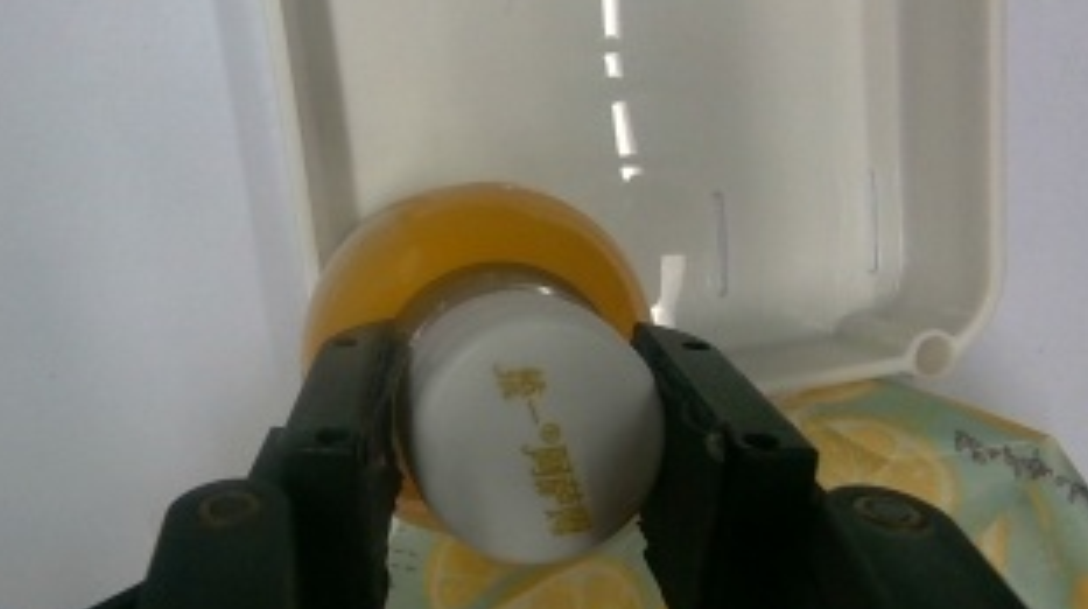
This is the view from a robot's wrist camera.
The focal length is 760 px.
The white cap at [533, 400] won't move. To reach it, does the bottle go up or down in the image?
Down.

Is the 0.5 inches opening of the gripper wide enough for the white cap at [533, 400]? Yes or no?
No.

